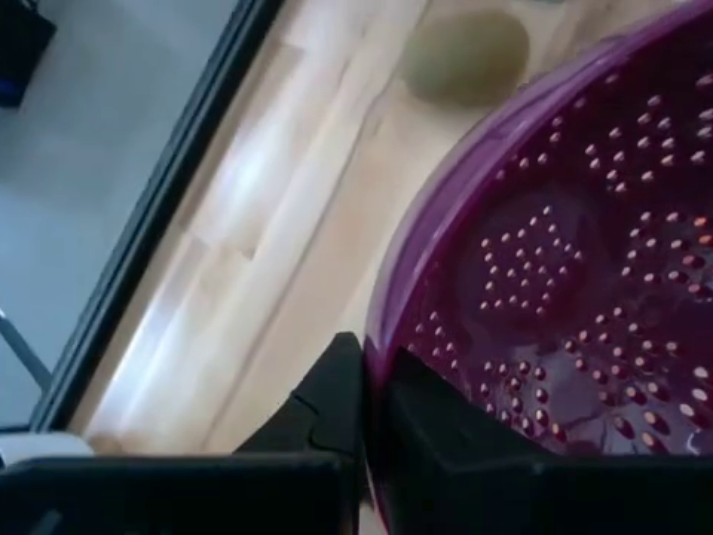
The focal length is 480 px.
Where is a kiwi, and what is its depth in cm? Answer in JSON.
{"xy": [465, 58], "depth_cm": 26.1}
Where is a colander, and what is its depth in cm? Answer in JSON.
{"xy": [584, 283], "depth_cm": 14.2}
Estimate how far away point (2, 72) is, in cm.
219.4
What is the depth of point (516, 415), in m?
0.14
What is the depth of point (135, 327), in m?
0.41
